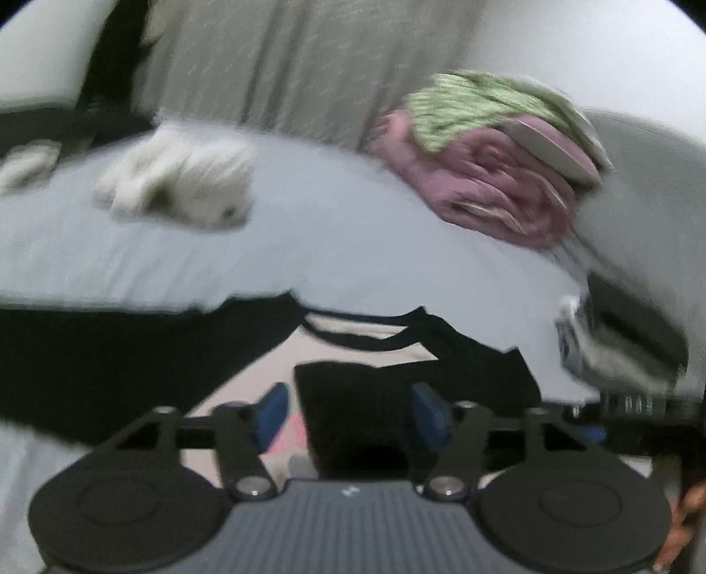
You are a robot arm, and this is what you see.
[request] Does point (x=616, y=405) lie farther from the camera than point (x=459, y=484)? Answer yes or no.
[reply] Yes.
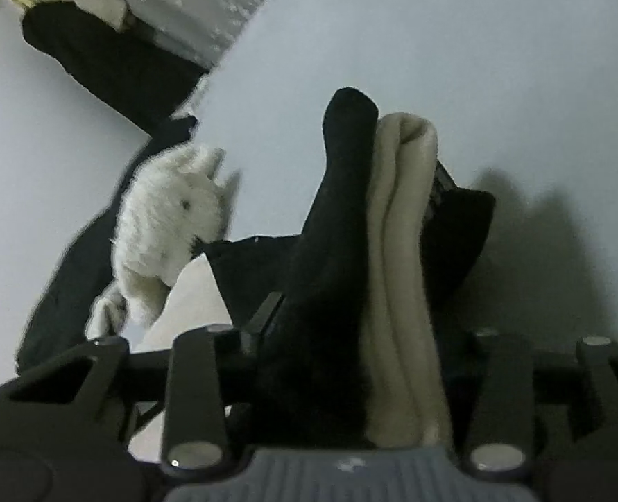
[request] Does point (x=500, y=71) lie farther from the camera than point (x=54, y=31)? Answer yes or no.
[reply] No.
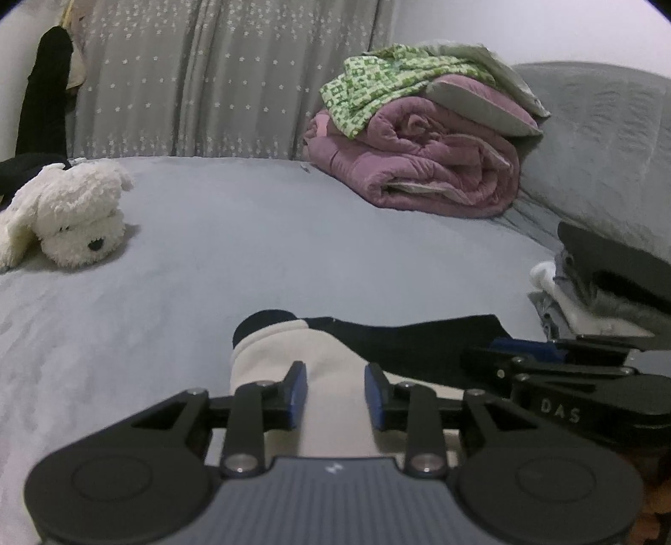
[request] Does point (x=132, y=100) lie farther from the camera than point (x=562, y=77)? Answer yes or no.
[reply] Yes.
